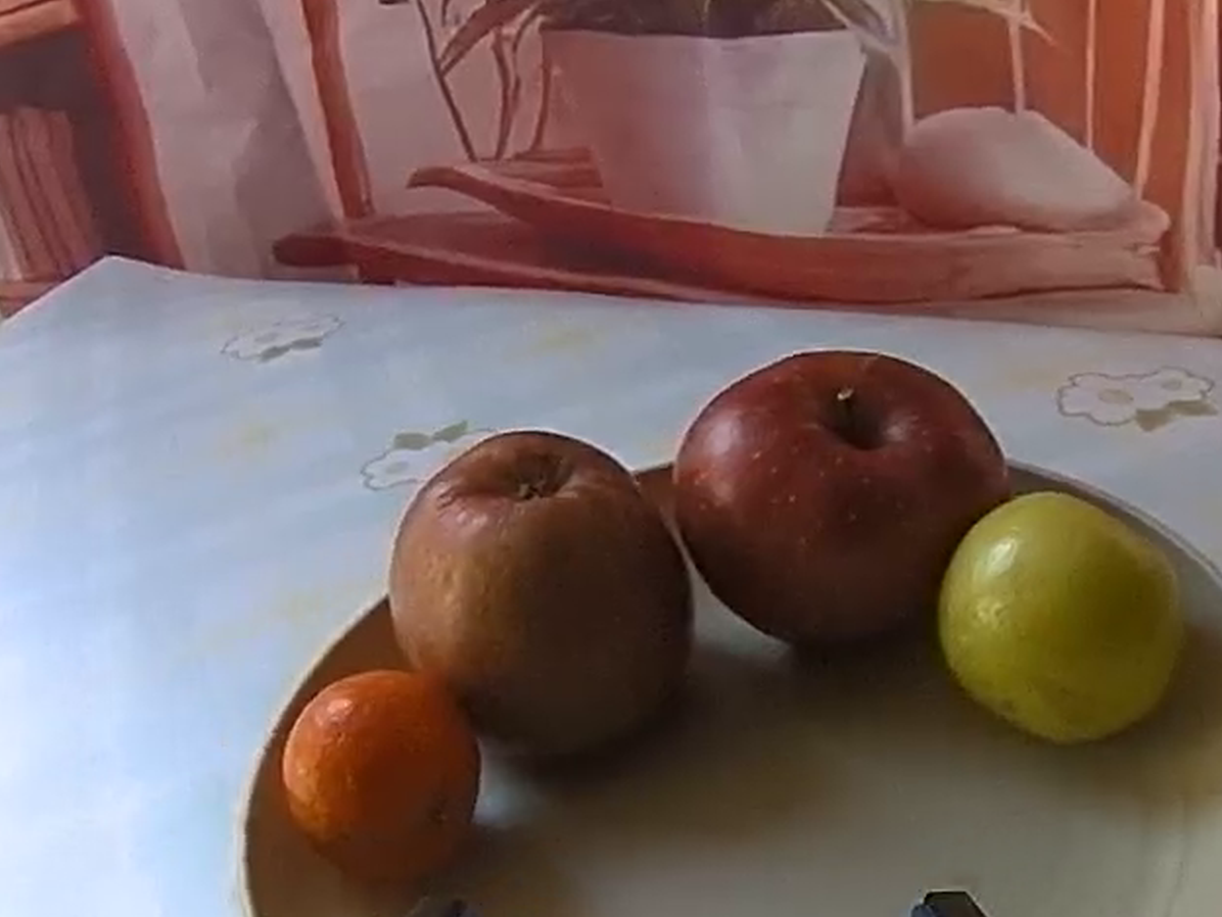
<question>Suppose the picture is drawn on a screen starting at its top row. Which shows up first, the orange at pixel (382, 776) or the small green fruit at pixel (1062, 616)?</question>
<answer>the small green fruit</answer>
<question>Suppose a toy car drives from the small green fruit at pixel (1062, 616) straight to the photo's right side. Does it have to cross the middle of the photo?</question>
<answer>no</answer>
